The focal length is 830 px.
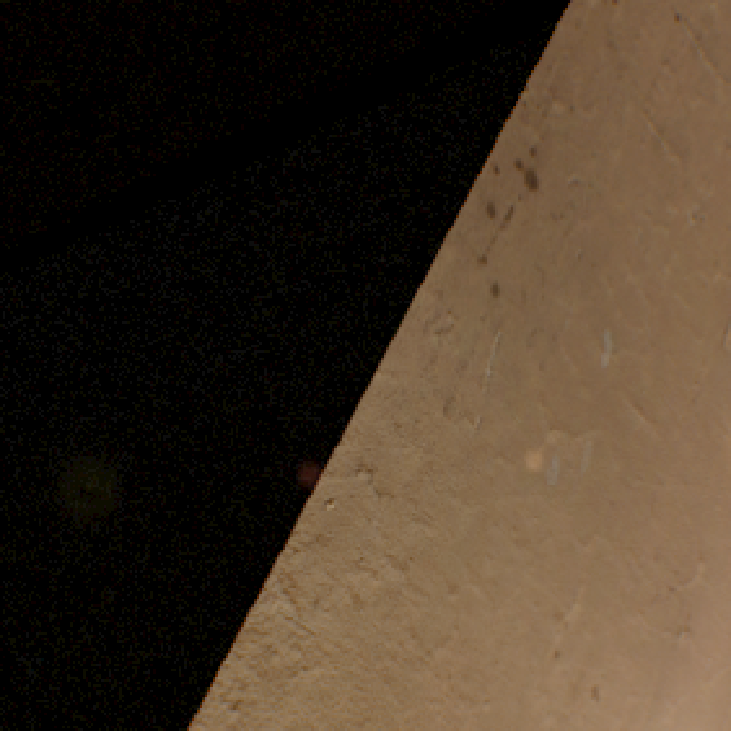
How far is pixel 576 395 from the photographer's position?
1792 mm

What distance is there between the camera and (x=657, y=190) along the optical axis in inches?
83.0

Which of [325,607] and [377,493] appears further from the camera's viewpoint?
[377,493]

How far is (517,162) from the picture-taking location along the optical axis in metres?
1.72

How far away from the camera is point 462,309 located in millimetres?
1561

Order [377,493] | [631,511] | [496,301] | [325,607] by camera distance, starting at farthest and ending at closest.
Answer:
[631,511]
[496,301]
[377,493]
[325,607]

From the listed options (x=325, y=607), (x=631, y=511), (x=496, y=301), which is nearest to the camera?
(x=325, y=607)

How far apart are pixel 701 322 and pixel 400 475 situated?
4.01 ft

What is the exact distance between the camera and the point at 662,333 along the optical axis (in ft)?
6.80

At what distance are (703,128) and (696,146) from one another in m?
0.08

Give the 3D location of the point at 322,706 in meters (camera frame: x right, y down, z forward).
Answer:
(-0.07, 0.53, 1.25)

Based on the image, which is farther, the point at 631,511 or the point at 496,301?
the point at 631,511

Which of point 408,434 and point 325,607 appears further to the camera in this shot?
point 408,434

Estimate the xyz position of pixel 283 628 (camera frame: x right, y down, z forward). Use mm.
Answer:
(-121, 396, 1218)

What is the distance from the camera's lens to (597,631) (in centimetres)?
177

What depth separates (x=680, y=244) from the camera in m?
2.17

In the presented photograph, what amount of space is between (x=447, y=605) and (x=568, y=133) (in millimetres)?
1059

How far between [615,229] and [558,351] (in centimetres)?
39

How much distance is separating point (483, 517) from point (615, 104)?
107cm

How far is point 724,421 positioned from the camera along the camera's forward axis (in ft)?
7.50

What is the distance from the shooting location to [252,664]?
1176 mm

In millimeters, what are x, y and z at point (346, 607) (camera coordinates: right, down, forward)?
(-30, 391, 1301)

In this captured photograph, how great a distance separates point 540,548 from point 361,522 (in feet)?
1.63
